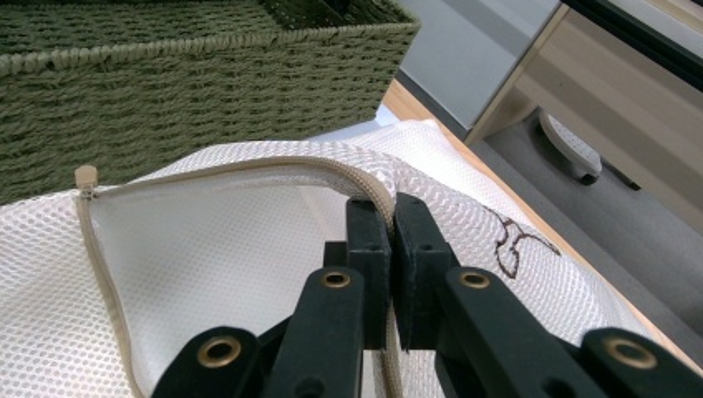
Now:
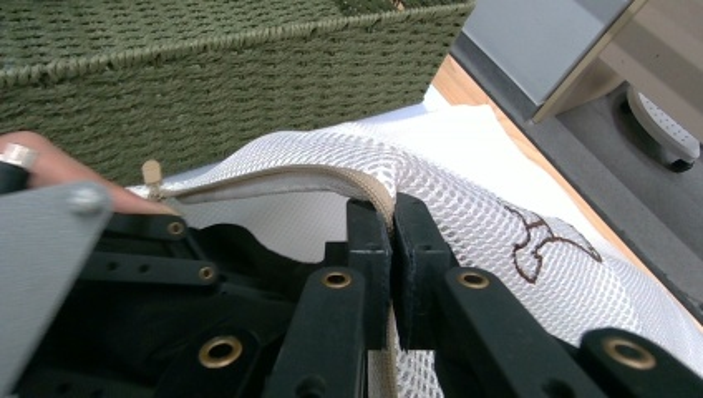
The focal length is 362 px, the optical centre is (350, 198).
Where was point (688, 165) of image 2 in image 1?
[594, 178]
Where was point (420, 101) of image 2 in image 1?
[372, 118]
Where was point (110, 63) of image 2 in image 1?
[50, 62]
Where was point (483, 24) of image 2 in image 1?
[413, 58]
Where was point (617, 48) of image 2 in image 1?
[529, 78]
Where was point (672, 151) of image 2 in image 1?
[580, 167]
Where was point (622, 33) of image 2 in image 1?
[531, 66]
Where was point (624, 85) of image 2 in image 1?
[537, 110]
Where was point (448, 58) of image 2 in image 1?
[394, 80]
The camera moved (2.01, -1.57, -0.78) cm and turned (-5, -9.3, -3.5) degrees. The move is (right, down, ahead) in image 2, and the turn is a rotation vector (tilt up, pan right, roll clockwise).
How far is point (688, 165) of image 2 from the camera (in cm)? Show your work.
Match in image 1: (594, 178)
Lens distortion: small
Without the rotation = (594, 178) rotated by (5, 9.3, 3.5) degrees = (695, 160)
Parallax in x = 695 - 688 = 7 px, too small to triangulate
Depth by eye ≈ 145.3 cm
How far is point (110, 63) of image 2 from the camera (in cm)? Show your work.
Match in image 1: (50, 62)
Lens distortion: small
Without the rotation = (50, 62) rotated by (5, 9.3, 3.5) degrees = (138, 27)
Parallax in y = 27 - 63 = -36 px
Pixels from centre = 27 - 198 = -171 px
Depth = (focal length · move down - pixels from centre · move ahead) / parallax = (362 · (-1.57) - (-171) · (-0.78)) / (-36) = (-568.34 - 133.38) / (-36) = -701.72 / (-36) = 19.5 cm
